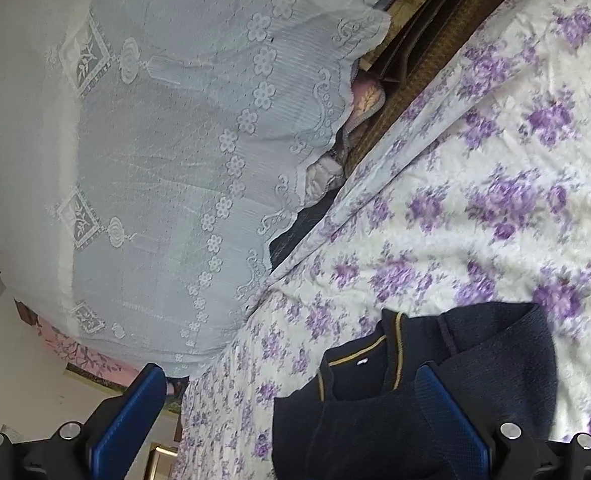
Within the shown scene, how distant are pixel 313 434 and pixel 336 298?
0.617 feet

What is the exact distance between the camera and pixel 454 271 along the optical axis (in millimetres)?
255

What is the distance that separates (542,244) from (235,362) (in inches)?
27.70

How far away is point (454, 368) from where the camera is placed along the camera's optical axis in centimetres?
19.0

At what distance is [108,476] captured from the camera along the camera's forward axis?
0.173 feet

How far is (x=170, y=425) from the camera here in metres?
1.60

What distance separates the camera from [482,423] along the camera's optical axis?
63 mm

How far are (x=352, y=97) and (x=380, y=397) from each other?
44.2cm

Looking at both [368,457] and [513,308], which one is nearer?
[513,308]

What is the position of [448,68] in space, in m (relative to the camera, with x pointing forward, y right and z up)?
(0.312, 0.189, 0.222)

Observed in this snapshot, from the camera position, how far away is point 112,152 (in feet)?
1.98

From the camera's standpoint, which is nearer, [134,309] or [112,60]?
[112,60]

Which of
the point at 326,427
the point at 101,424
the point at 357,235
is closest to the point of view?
the point at 101,424

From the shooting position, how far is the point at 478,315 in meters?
0.19

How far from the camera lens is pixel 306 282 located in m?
0.52

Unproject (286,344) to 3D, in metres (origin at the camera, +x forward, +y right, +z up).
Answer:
(0.525, -0.015, -0.183)

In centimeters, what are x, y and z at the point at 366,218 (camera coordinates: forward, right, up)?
(39.7, 9.2, 2.9)

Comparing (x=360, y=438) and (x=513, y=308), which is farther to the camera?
(x=360, y=438)

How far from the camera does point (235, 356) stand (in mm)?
730

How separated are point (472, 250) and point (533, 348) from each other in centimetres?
11.0

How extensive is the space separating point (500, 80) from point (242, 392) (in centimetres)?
70.2

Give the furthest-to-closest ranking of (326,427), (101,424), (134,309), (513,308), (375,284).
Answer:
(134,309) → (375,284) → (326,427) → (513,308) → (101,424)

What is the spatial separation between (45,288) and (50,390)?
3.411 ft
